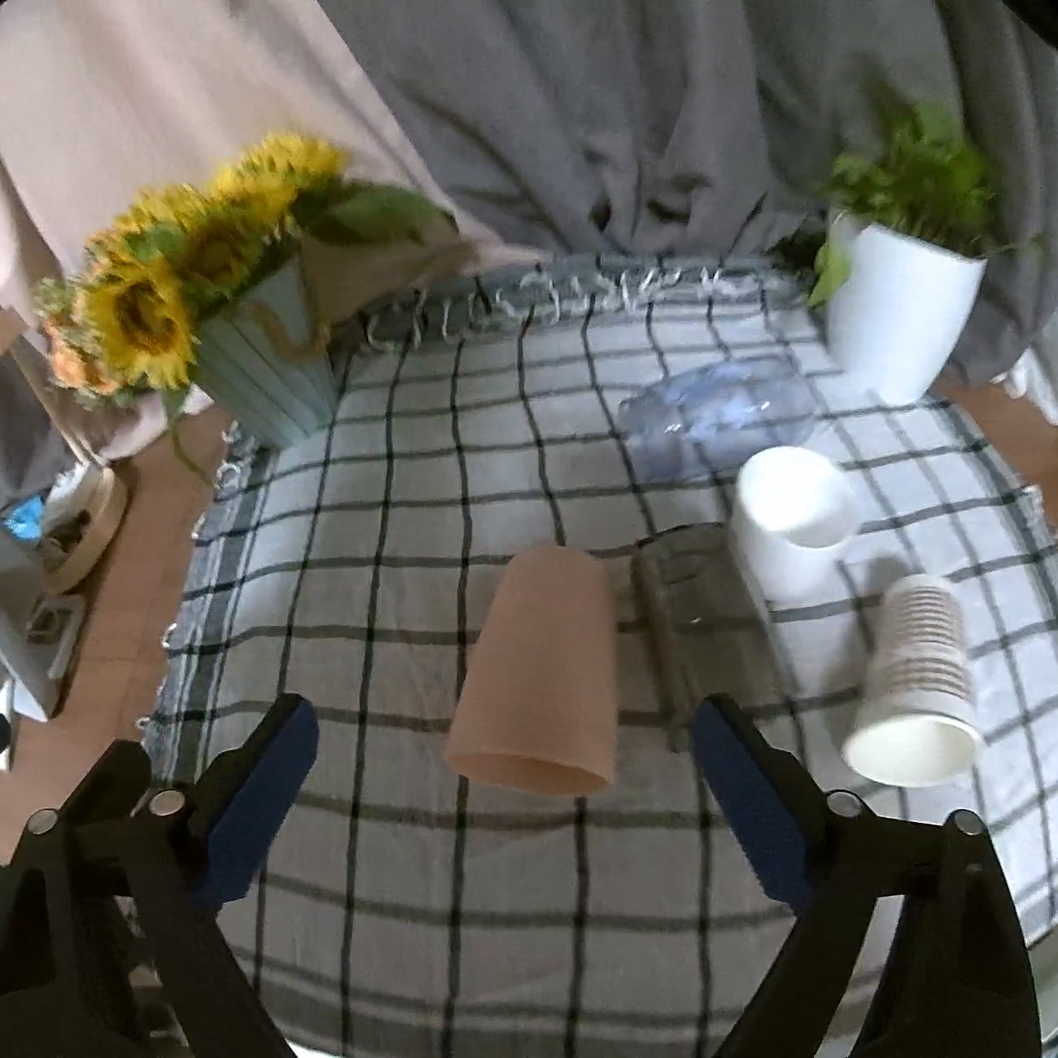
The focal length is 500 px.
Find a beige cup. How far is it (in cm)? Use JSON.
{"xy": [533, 725], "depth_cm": 18.1}
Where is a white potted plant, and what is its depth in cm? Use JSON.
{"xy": [876, 262], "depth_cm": 23.2}
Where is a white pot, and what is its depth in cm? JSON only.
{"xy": [899, 313], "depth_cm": 25.0}
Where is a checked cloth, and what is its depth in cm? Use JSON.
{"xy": [420, 912], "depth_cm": 20.3}
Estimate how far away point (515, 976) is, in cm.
17.6
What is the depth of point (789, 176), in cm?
31.9
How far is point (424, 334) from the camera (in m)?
0.474
